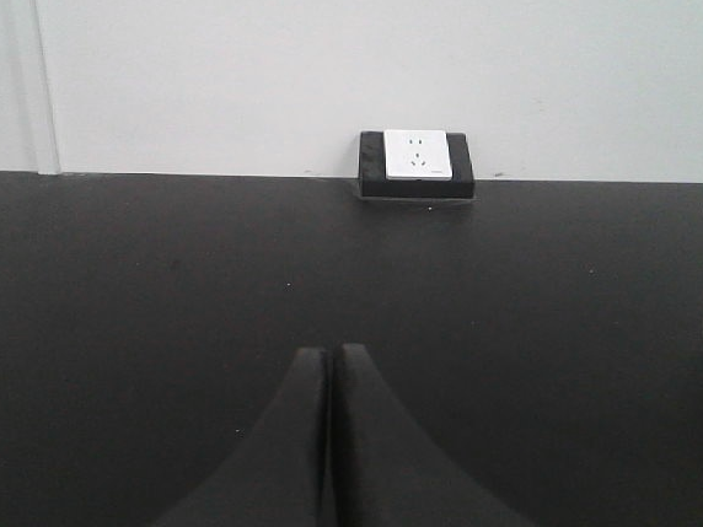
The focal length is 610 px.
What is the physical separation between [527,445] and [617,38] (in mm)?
643

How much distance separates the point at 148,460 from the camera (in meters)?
0.35

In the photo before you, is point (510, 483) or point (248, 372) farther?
point (248, 372)

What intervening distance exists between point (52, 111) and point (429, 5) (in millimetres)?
527

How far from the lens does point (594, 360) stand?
459mm

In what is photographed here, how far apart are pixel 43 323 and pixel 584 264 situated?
0.50 metres

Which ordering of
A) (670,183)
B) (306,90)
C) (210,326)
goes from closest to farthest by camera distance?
(210,326), (306,90), (670,183)

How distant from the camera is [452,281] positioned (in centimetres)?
57.2

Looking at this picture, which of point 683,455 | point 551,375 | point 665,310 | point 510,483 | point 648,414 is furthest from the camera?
point 665,310

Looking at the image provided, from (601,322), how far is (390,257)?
0.20 meters

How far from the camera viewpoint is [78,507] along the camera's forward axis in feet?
1.03

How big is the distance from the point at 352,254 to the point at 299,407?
0.53m

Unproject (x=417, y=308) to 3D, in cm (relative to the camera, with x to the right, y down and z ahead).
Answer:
(5.6, 3.9, 52.1)

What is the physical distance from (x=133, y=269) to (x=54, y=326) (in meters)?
0.11

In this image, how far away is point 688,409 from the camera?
0.41 meters

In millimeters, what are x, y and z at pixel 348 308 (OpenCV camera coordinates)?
(-3, 39, 517)

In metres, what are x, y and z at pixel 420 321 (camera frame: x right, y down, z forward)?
(0.057, 0.047, 0.501)

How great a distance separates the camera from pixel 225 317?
49.5 cm

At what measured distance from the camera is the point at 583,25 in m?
0.80

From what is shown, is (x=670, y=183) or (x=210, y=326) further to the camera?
(x=670, y=183)

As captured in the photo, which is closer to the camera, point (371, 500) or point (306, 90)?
point (371, 500)

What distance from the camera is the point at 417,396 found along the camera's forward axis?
16.14 inches

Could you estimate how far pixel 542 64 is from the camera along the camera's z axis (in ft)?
2.68
